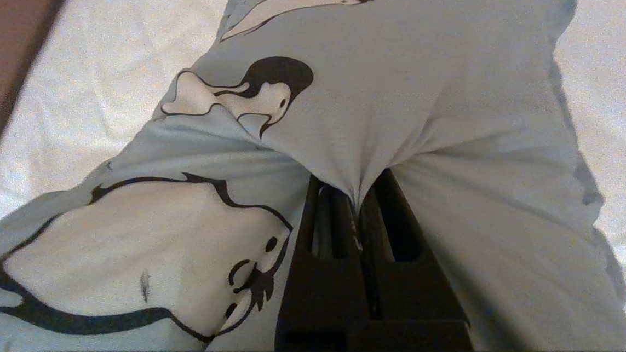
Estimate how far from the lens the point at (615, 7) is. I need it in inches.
approximately 18.1 in

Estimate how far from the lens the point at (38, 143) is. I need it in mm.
approximately 555 mm

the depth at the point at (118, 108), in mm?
approximately 546 mm

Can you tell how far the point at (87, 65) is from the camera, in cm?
approximately 57.7 cm

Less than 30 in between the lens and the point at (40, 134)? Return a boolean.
true

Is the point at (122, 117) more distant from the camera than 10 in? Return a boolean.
true

